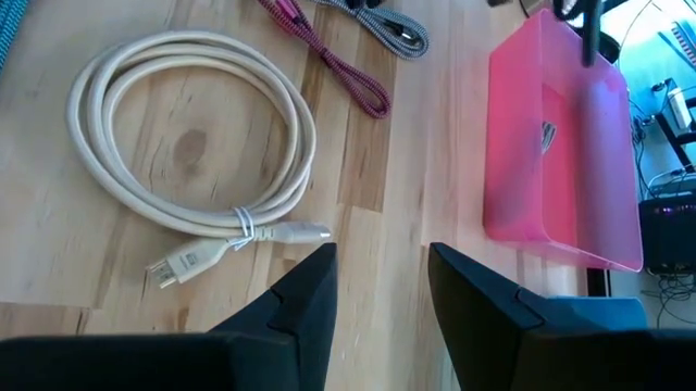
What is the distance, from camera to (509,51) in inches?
15.47

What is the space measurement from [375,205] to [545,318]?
0.236 meters

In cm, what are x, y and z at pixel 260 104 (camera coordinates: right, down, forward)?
(-7.0, -6.7, 25.8)

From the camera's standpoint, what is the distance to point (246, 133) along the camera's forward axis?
24.9 centimetres

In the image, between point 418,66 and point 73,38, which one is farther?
point 418,66

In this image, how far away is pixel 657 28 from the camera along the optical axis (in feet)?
10.549

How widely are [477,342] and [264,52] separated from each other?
0.258m

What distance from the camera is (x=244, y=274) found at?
23.1cm

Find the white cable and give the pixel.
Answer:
(190,141)

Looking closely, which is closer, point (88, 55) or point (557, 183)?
point (88, 55)

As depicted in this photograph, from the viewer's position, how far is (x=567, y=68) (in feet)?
1.466

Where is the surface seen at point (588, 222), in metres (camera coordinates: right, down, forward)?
(0.292, 0.033, 0.438)

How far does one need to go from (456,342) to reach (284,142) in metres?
0.209

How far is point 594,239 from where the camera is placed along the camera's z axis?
0.424 meters

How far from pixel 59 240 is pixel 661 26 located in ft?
15.037

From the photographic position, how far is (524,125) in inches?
13.60

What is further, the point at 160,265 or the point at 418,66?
the point at 418,66

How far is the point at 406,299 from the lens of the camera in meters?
0.295
